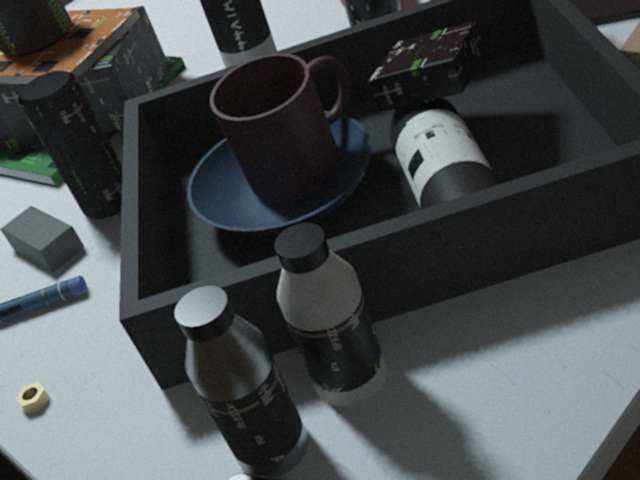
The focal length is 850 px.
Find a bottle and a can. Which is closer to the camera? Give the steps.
Bottle: at (328, 318), depth: about 50.1 cm
Can: at (75, 142), depth: about 73.6 cm
Compare the depths: 50.1 < 73.6
Closer to the camera: bottle
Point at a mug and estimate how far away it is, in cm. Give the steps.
Position in the image: (285, 135)
Edges: (262, 56), (325, 185)
Size in the image = sqrt((325 - 262)^2 + (185 - 56)^2) = 144 px
Real size: about 11.9 cm
Distance from the camera = focal length * real size / size in the image = 850 * 11.9 / 144 = 70.2 cm
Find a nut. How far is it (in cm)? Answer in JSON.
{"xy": [36, 395], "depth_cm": 62.5}
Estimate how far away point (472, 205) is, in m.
0.55
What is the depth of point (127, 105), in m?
0.79
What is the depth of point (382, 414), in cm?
54.2
